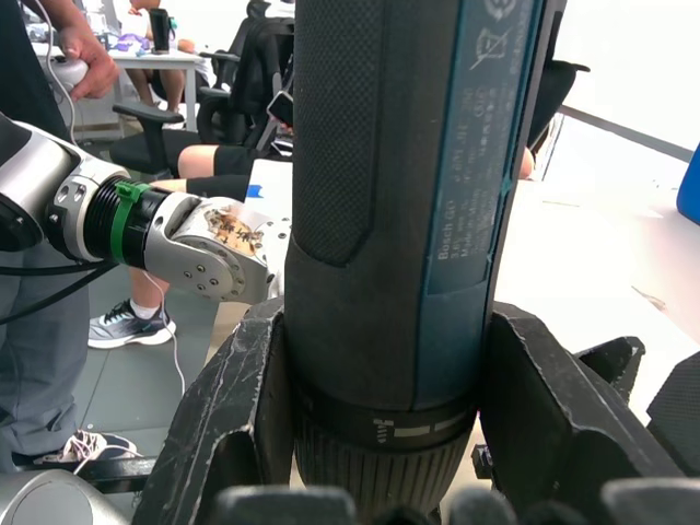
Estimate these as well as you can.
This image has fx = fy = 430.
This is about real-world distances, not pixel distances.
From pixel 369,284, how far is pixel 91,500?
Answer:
Estimated: 36.2 centimetres.
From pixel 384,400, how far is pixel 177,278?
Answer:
Estimated: 23.8 centimetres.
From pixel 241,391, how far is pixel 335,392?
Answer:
Estimated: 1.7 centimetres.
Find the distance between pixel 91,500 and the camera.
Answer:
It's about 31.3 centimetres away.
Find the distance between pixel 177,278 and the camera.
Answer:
27.7 centimetres or so.
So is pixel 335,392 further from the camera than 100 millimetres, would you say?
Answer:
no
